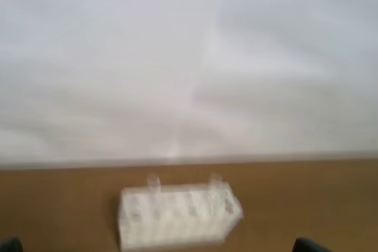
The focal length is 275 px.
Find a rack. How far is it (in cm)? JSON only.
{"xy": [176, 217], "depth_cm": 38.8}
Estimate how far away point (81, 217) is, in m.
0.46
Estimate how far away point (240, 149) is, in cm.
61.5
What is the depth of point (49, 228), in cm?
43.4
